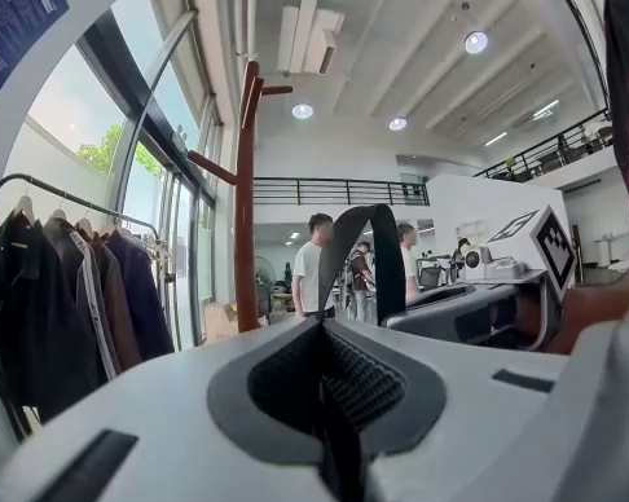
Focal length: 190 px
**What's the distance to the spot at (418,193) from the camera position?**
It's roughly 577 centimetres from the lens.

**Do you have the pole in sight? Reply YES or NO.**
YES

